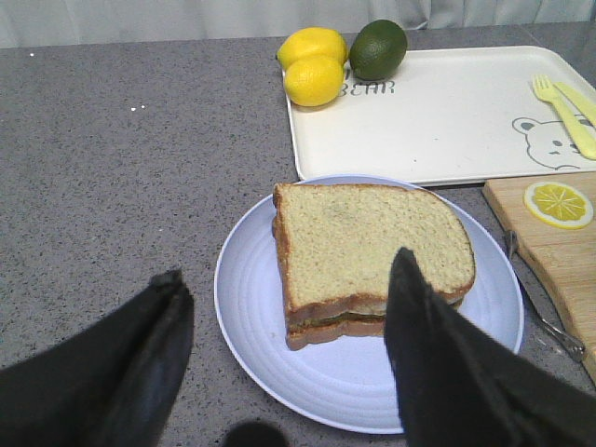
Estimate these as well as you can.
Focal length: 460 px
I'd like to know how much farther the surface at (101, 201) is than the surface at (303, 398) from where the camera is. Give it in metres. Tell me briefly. Around 0.148m, I think.
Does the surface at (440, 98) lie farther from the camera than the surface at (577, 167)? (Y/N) Y.
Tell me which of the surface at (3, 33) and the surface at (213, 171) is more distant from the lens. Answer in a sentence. The surface at (3, 33) is the more distant one.
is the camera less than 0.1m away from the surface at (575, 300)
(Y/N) N.
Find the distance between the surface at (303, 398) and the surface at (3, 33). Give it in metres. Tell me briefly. Just about 0.664m.
